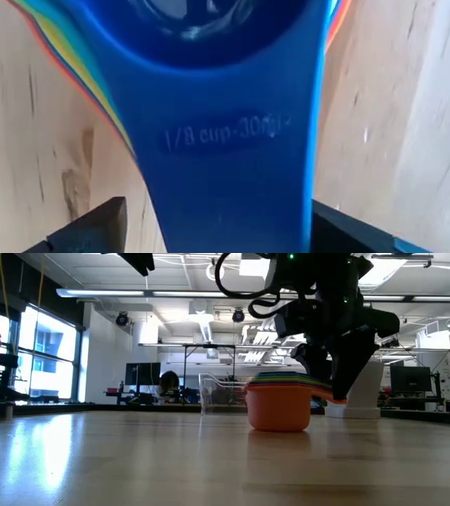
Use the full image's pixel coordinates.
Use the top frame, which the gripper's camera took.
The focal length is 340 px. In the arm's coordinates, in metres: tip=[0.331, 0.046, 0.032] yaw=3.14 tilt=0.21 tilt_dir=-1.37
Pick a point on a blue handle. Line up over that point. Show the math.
Blue handle: pixel (232, 223)
Going straight down, the gripper lands at: (213, 210)
Gap right in the picture ≈ 0.003 m
Gap up in the picture ≈ 0.005 m, after correcting for the viewing angle (in raw pixels, the point is below the landing spot)
Picture right, in the arm's axes = (cos(yaw), sin(yaw)) = (cos(3.14), sin(3.14)) = (-1.000, 0.002)
Picture up, in the arm's axes = (-sin(yaw), cos(yaw)) = (-0.002, -1.000)
Move = gap right × picture right + gap up × picture up = 0.003 × (-1.000, 0.002) + 0.005 × (-0.002, -1.000) = (-0.003, -0.005) m
Goal = tip + move = (0.331, 0.046) + (-0.003, -0.005) = (0.328, 0.041) m
Length of the move = √((-0.003)² + (-0.005)²) = 0.006 m
Already lined up (within 0.02 m)? 0.006 < 0.02, so yes
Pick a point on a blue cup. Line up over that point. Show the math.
Blue cup: pixel (225, 27)
Going straight down, the gripper lands at: (213, 210)
Gap right in the picture ≈ 0.000 m
Gap up in the picture ≈ 0.050 m
Picture right, in the arm's axes = (cos(yaw), sin(yaw)) = (cos(3.14), sin(3.14)) = (-1.000, 0.002)
Picture up, in the arm's axes = (-sin(yaw), cos(yaw)) = (-0.002, -1.000)
Move = gap right × picture right + gap up × picture up = 0.000 × (-1.000, 0.002) + 0.050 × (-0.002, -1.000) = (0.000, -0.050) m
Goal = tip + move = (0.331, 0.046) + (0.000, -0.050) = (0.331, -0.004) m
Length of the move = √(0.000² + (-0.050)²) = 0.050 m
Already lined up (within 0.02 m)? 0.050 ≥ 0.02, so no
